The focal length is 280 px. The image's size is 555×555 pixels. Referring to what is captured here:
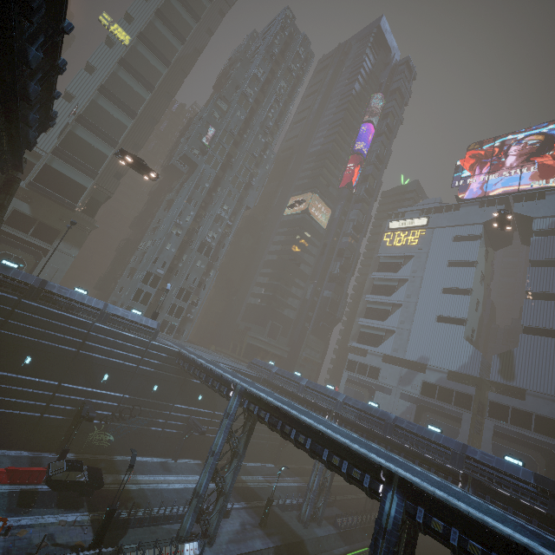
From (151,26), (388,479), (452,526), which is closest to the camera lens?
(452,526)

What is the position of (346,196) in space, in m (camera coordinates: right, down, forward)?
(18.87, -22.19, 75.94)

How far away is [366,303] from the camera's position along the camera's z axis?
228ft

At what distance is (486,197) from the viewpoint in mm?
57531

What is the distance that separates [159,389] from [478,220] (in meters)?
65.1

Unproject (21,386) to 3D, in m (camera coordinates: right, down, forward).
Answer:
(-22.25, 9.45, 24.09)

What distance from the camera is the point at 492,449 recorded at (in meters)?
40.7

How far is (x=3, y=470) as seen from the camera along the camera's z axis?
2012cm

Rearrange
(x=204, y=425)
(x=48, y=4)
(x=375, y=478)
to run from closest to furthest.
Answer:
(x=48, y=4) < (x=375, y=478) < (x=204, y=425)

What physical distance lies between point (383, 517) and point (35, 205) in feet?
169

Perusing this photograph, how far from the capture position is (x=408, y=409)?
50.1m

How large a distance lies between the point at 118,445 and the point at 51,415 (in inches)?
296

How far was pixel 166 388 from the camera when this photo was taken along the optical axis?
32.7 m

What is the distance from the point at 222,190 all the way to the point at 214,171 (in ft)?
13.3

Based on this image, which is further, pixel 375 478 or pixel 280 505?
pixel 280 505

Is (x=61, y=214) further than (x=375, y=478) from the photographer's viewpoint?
Yes

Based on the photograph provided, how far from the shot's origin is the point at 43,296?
2544cm

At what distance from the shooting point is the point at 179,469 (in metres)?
31.5

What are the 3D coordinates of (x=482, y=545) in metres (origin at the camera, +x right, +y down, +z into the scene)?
(8.23, 10.74, 11.14)

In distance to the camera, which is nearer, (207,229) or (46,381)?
(46,381)

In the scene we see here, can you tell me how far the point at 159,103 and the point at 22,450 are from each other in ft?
173

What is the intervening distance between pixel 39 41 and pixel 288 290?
190ft

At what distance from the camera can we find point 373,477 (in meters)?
14.5
